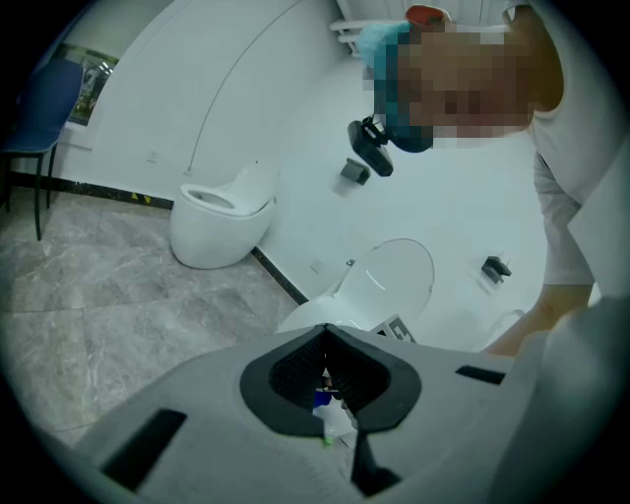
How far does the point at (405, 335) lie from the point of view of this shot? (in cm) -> approximately 16.0 centimetres
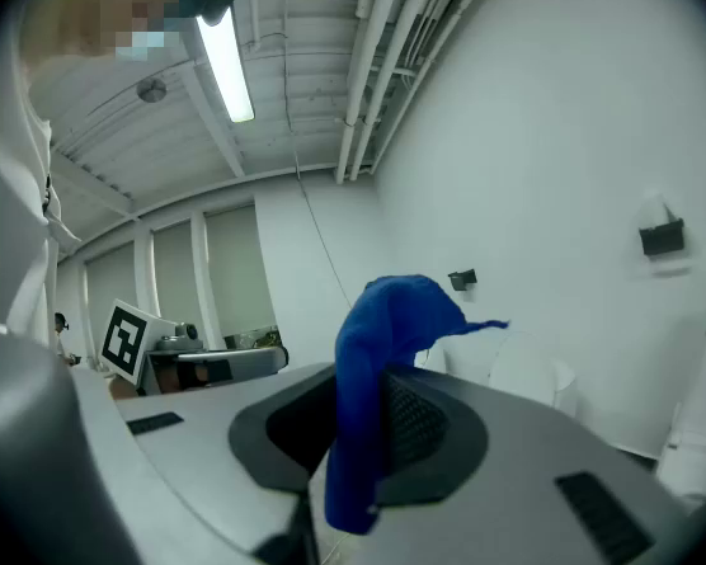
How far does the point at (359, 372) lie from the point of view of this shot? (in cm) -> approximately 9.4 centimetres
